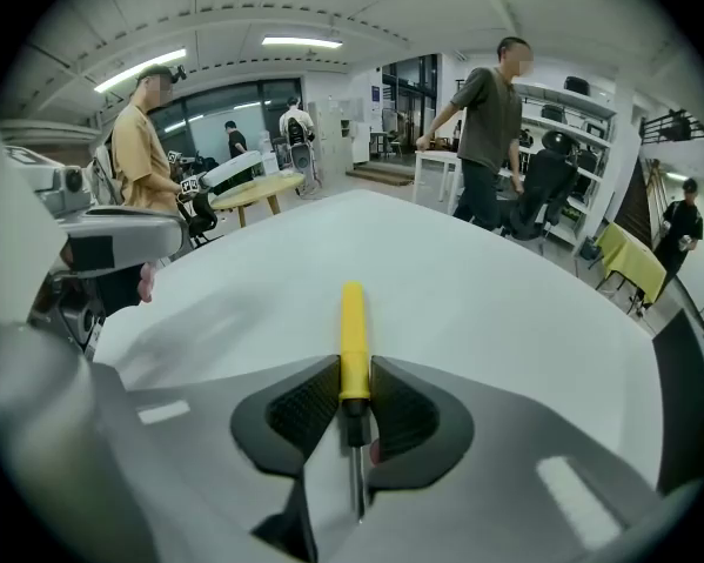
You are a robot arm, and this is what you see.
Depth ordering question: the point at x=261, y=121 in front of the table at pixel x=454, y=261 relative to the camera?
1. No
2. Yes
1
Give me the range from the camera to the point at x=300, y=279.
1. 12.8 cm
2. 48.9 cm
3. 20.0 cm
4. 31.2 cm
3
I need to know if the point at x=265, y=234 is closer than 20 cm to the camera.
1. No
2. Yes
1
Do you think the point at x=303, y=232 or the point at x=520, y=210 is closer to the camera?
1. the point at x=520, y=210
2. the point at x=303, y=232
2
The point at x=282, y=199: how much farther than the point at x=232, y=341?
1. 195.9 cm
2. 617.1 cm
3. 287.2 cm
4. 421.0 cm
3
